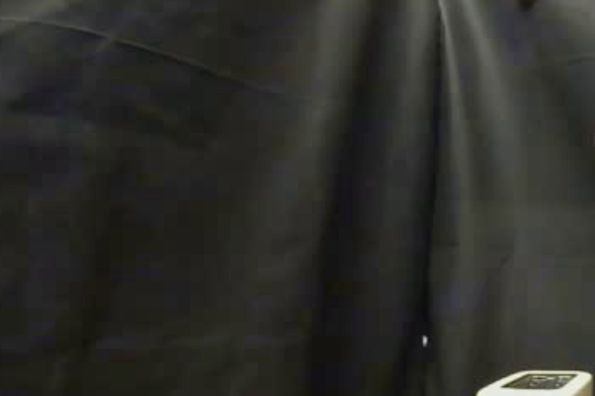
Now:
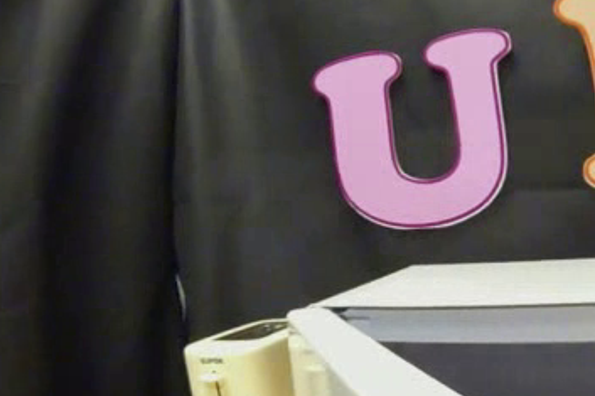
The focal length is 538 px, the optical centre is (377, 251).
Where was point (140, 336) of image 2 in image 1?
[388, 380]
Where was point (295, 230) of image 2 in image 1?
[559, 285]
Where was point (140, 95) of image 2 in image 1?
[411, 130]
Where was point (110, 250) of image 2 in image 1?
[378, 286]
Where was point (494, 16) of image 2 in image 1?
out of view
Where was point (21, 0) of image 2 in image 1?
[300, 12]
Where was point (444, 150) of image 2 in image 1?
out of view
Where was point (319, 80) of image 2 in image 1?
out of view
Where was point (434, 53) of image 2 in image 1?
out of view
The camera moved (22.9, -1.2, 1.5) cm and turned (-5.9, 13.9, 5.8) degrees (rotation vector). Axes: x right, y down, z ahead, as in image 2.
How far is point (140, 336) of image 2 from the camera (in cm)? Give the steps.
In image 1: (388, 380)
Lens distortion: too large to triangulate
Depth ≈ 81.9 cm
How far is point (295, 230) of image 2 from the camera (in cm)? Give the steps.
In image 1: (559, 285)
Lens distortion: too large to triangulate
Depth ≈ 84.1 cm
